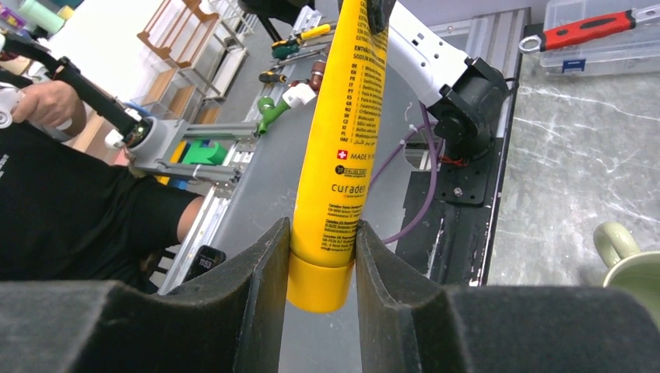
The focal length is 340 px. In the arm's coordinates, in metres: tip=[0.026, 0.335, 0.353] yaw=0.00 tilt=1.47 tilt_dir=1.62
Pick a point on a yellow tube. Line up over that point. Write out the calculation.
Yellow tube: at (340, 155)
Going straight down, the gripper lands at: (323, 227)
Error right in the picture ≈ 0.024 m
Error up in the picture ≈ 0.009 m
Picture right, in the arm's axes = (cos(yaw), sin(yaw)) = (cos(0.00), sin(0.00)) = (1.000, 0.000)
Picture up, in the arm's axes = (-sin(yaw), cos(yaw)) = (0.000, 1.000)
Move = error right × picture right + error up × picture up = 0.024 × (1.000, 0.000) + 0.009 × (0.000, 1.000) = (0.024, 0.009) m
Target = tip + move = (0.026, 0.335) + (0.024, 0.009) = (0.050, 0.344) m
Length of the move = √(0.024² + 0.009²) = 0.026 m
Already lined up (within 0.02 m)? 0.026 ≥ 0.02, so no
